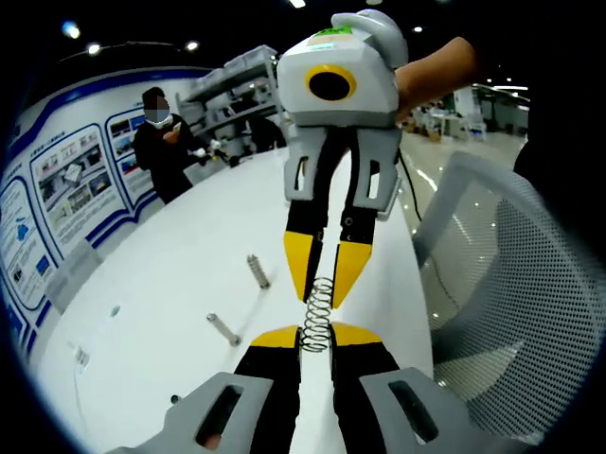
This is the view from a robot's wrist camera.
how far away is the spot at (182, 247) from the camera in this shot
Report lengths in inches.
18.1
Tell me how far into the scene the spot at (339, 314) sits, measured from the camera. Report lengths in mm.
221
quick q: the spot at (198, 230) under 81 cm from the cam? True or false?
True
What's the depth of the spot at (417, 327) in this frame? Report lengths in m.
0.179
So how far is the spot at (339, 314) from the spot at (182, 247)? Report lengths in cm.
44.9
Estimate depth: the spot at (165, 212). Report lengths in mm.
850
